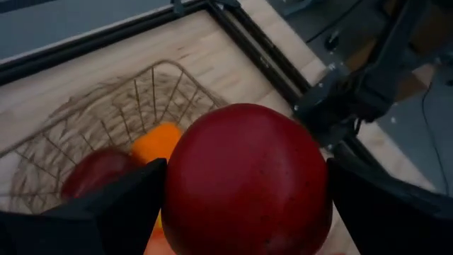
> Check whether the dark red apple seen at (248,205) sits less than 0.081 m away from the jaw tips.
Yes.
